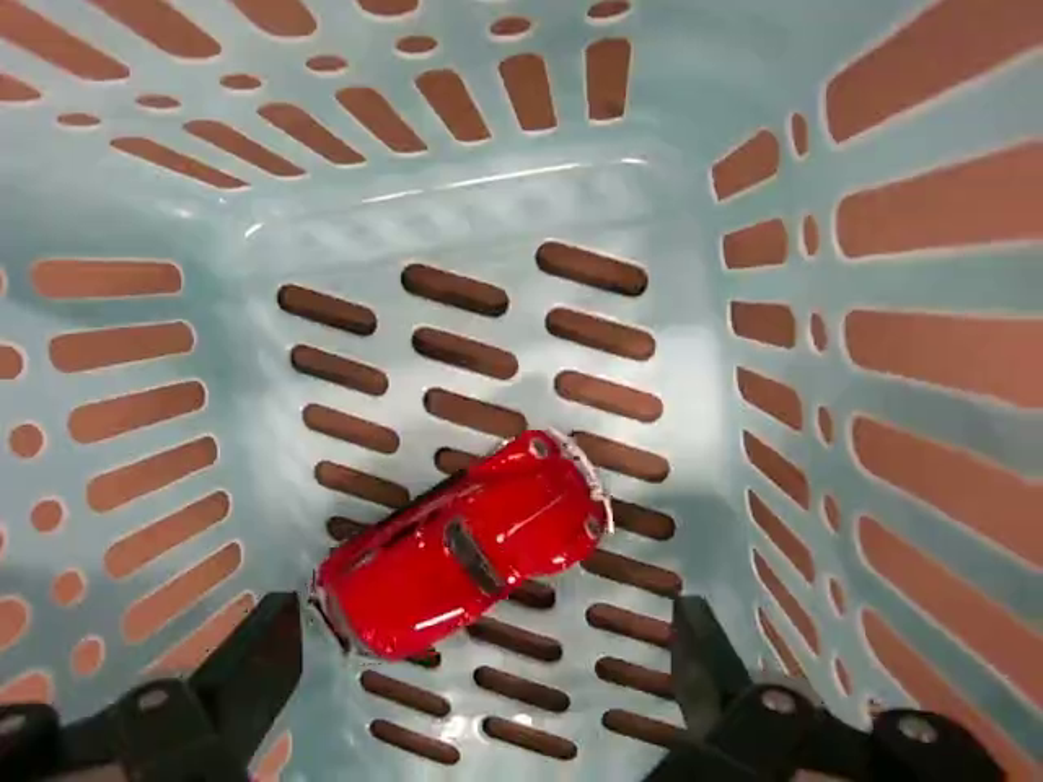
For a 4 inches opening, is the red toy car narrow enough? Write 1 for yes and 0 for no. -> 1
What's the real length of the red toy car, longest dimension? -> Approximately 4 inches
